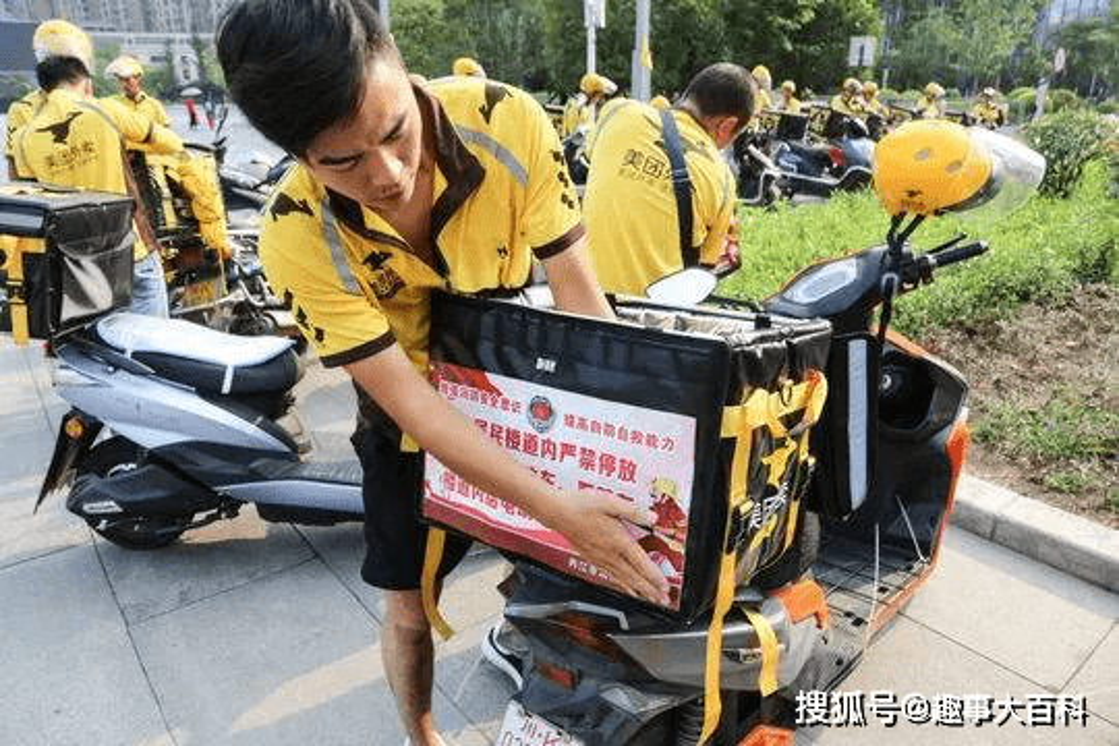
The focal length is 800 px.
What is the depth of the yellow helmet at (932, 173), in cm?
176.6
